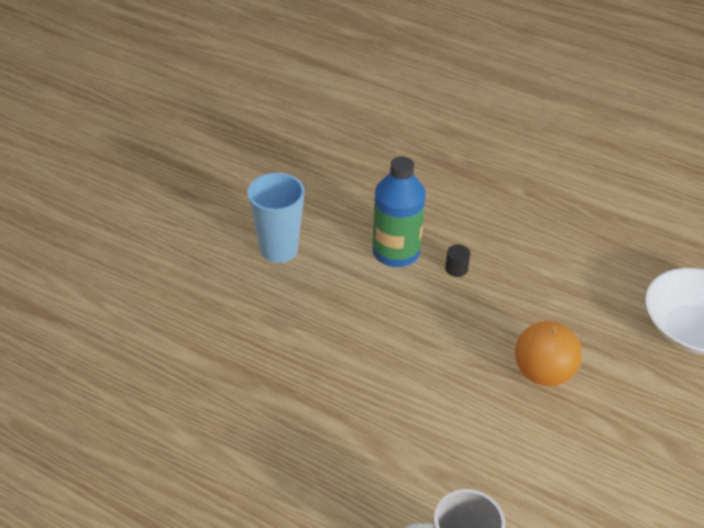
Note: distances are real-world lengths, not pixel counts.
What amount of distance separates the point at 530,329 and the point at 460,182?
346mm

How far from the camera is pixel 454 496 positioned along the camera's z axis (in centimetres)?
95.0

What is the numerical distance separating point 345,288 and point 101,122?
513 millimetres

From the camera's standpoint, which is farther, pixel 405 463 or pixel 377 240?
pixel 377 240

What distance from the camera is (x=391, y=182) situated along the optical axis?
47.86 inches

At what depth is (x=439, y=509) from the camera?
3.073 feet

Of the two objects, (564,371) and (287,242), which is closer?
(564,371)

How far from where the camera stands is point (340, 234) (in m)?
1.335

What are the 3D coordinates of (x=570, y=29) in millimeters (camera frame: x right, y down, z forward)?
(386, -415, 1713)

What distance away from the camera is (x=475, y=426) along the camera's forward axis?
1.116m

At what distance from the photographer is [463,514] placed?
97.8cm

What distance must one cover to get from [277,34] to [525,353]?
82.1 centimetres

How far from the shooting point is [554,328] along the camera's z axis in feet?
3.656

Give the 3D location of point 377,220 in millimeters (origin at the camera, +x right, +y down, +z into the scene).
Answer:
(33, -56, 1253)

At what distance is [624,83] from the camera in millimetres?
1600

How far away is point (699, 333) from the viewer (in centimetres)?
121.5

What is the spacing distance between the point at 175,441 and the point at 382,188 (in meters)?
0.402

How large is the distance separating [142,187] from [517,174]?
0.549 m

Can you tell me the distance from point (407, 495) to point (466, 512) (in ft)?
0.309

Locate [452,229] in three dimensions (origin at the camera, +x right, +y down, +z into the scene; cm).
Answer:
(14.0, -4.8, 134.6)

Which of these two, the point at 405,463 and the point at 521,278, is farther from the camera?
the point at 521,278
